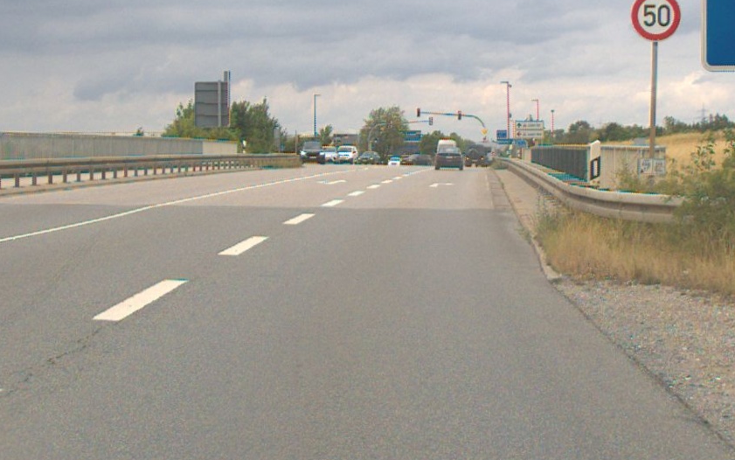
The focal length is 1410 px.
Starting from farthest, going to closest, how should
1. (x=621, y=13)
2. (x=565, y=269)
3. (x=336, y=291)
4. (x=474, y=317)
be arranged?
(x=621, y=13) → (x=565, y=269) → (x=336, y=291) → (x=474, y=317)

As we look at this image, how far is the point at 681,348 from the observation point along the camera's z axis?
34.0 feet

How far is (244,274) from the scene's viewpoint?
14.7m

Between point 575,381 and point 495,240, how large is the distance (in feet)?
36.4

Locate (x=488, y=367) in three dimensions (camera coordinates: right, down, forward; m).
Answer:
(0.76, 0.82, 9.07)

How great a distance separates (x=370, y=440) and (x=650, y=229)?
28.6 ft

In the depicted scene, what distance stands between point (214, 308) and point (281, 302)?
0.73 metres

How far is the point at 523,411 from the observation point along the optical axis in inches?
302

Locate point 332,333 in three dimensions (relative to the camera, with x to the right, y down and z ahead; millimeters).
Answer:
(-264, 724, 10543)

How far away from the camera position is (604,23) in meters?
16.9

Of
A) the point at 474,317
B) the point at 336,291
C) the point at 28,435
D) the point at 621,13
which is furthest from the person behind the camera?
the point at 621,13

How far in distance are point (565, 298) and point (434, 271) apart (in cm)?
243

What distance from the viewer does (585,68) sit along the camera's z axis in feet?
55.3

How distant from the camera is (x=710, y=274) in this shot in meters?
13.5

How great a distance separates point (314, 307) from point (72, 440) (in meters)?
5.28

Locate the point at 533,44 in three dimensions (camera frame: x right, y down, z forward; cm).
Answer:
(200, -213, 1694)

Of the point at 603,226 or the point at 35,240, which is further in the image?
the point at 35,240

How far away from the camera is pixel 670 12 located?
656 inches

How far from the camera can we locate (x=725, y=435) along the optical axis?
7.13m

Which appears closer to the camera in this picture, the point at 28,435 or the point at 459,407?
the point at 28,435

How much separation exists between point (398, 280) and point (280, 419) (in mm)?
6964

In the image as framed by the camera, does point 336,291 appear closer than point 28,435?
No

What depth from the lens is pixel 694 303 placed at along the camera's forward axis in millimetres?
12164
